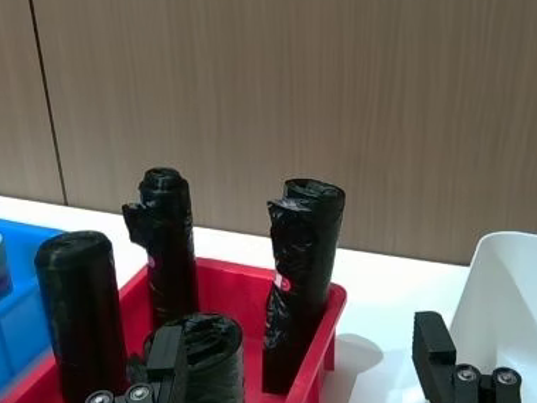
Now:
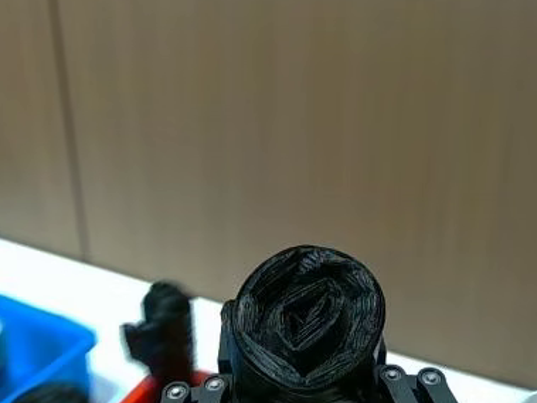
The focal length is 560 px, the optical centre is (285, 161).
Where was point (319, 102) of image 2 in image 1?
[285, 19]
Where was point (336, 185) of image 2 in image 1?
[304, 97]
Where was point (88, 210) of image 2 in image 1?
[67, 151]
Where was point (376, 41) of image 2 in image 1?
out of view
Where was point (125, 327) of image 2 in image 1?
[126, 209]
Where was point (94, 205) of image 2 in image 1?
[72, 144]
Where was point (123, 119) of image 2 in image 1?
[99, 56]
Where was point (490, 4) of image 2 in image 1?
out of view
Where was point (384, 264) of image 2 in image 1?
[352, 168]
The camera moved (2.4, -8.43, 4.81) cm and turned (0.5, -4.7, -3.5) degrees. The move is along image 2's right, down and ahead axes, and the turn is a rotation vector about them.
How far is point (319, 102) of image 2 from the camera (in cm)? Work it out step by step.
In image 1: (285, 19)
Lens distortion: small
Corrected for the turn = (285, 19) rotated by (-0.5, 4.7, 3.5) degrees = (340, 25)
Parallax in y = 25 - 102 = -77 px
Pixels from centre = 25 - 161 = -136 px
Depth = (focal length * move down - pixels from centre * move ahead) / parallax = (560 * (-8.43) - (-136) * 4.81) / (-77) = (-4720.8 - (-654.16)) / (-77) = -4066.64 / (-77) = 52.8 cm
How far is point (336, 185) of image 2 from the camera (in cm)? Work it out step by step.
In image 1: (304, 97)
Lens distortion: small
Corrected for the turn = (304, 97) rotated by (-0.5, 4.7, 3.5) degrees = (354, 104)
Parallax in y = 104 - 185 = -81 px
Pixels from centre = 104 - 161 = -57 px
Depth = (focal length * move down - pixels from centre * move ahead) / parallax = (560 * (-8.43) - (-57) * 4.81) / (-81) = (-4720.8 - (-274.17)) / (-81) = -4446.63 / (-81) = 54.9 cm
